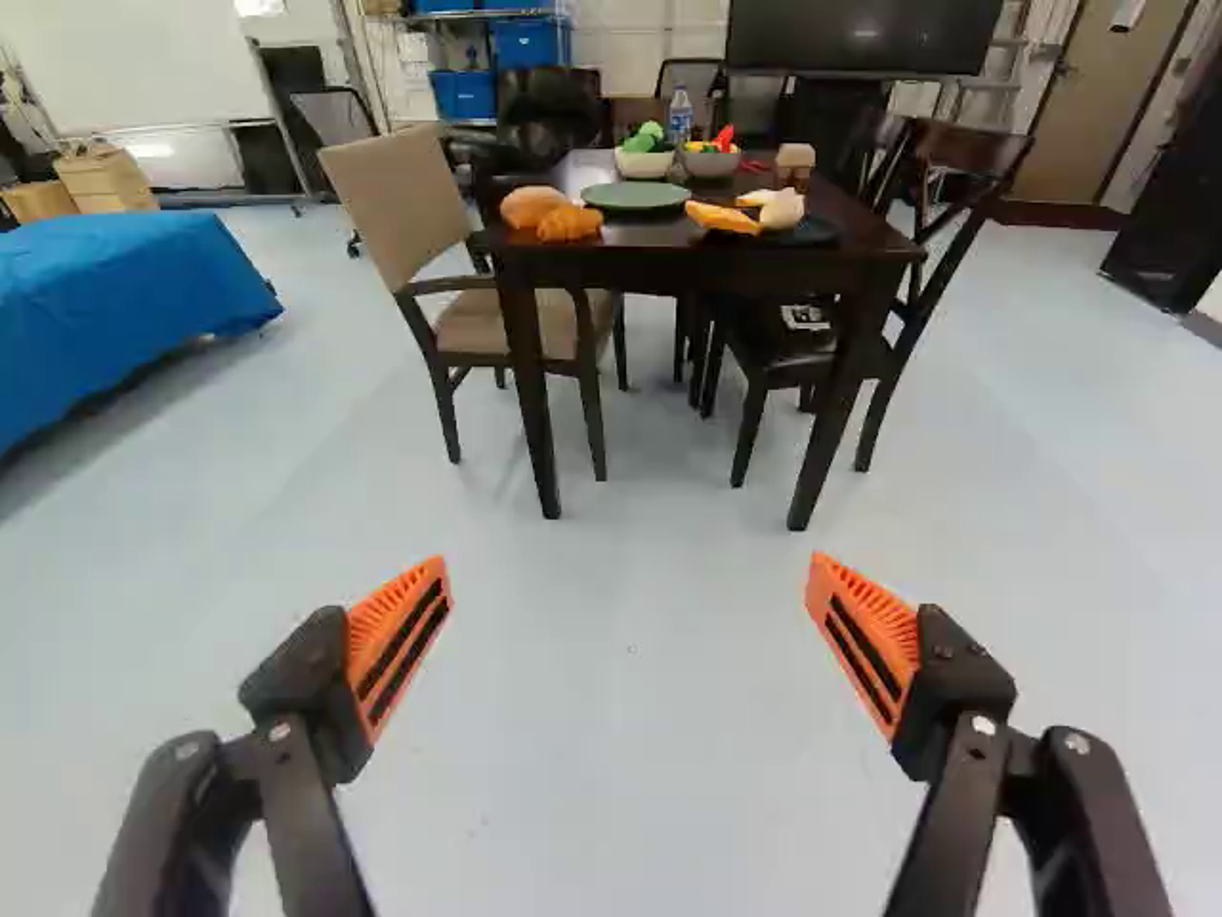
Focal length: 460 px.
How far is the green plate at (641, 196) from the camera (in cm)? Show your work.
Actual span ≈ 23.7 cm
Edges: (583, 196), (690, 196)
Span in the image = 690 − 583 = 107 px
Distance from the camera = focal length × actual span ÷ span in the image = 460 × 23.7 ÷ 107 = 101.9 cm
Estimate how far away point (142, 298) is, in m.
1.630
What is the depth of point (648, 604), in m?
1.096
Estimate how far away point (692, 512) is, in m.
1.307
